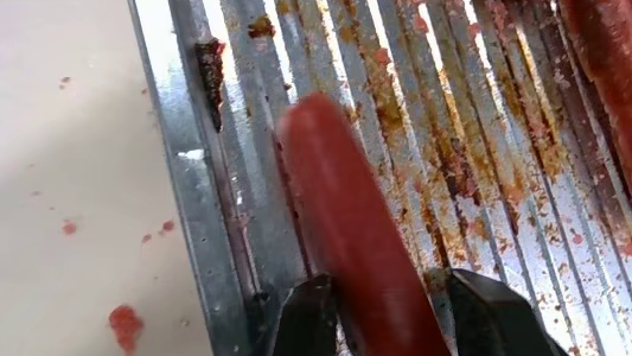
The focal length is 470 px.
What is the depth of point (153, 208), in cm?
9.8
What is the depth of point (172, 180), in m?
0.092
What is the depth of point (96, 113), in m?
0.099
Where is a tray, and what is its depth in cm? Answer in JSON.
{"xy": [457, 81], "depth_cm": 11.4}
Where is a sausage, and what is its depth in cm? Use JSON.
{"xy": [346, 221], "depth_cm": 9.4}
